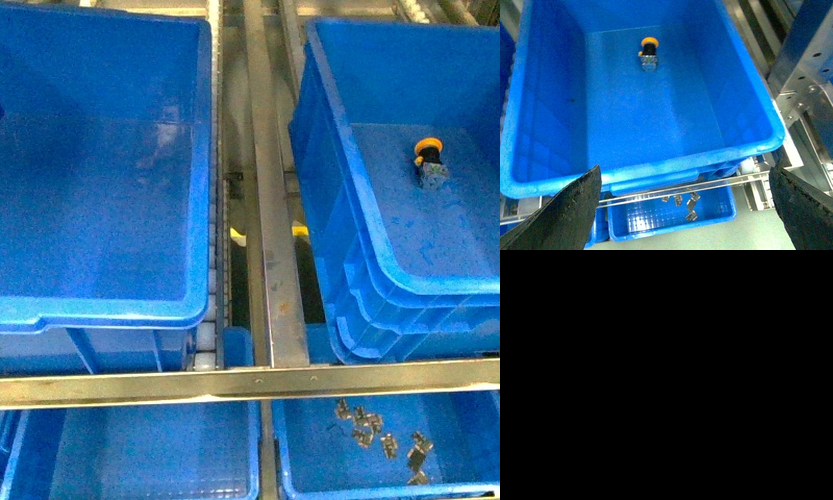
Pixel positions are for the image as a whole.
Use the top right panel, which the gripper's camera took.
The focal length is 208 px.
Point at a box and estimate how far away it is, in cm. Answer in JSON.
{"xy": [657, 171], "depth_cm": 23.0}
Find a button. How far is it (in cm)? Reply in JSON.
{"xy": [648, 52], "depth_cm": 48.2}
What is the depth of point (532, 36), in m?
0.33
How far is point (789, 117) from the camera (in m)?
0.47
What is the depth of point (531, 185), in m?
0.22
